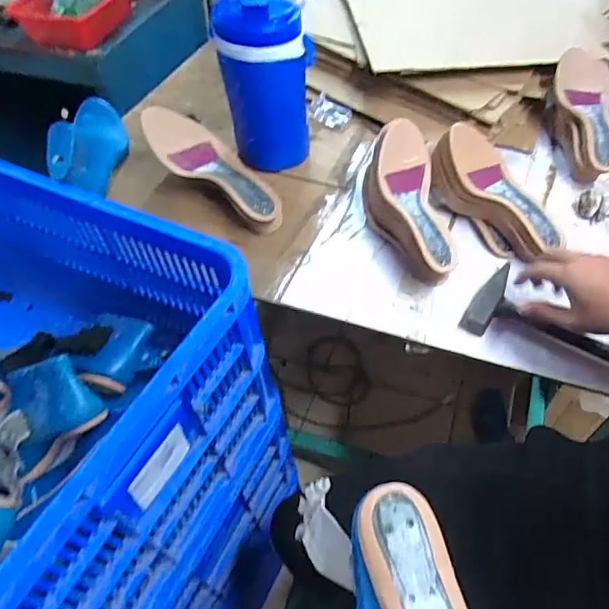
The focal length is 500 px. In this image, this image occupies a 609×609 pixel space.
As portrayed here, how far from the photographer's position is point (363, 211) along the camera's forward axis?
0.772 m

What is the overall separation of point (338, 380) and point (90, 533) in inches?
43.57

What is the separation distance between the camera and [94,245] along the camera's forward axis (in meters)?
0.692

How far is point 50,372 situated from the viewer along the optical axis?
650 millimetres

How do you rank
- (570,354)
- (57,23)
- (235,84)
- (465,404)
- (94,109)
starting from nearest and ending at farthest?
(570,354) → (235,84) → (94,109) → (57,23) → (465,404)

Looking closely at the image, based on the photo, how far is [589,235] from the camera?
0.751m

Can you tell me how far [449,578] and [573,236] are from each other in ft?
2.138

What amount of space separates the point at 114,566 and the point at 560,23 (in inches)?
61.95

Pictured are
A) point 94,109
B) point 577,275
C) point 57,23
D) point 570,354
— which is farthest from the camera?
point 57,23

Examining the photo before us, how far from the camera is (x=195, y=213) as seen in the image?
0.797 meters

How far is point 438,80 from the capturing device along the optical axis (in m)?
0.870

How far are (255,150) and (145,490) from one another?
0.590 metres

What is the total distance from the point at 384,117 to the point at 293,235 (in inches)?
10.82

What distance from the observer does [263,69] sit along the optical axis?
2.421 ft

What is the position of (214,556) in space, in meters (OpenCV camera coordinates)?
(-0.124, 0.374, 0.775)

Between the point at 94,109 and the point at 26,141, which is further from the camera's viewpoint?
the point at 26,141

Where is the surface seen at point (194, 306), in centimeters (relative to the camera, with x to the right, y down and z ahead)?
(-13.5, 0.2, 69.1)

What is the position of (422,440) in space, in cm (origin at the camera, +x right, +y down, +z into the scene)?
(33.4, 37.2, 134.1)

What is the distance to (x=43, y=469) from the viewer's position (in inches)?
27.54

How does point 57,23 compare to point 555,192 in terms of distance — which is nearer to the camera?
point 555,192

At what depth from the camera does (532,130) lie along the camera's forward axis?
86.6 centimetres

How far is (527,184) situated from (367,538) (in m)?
0.718
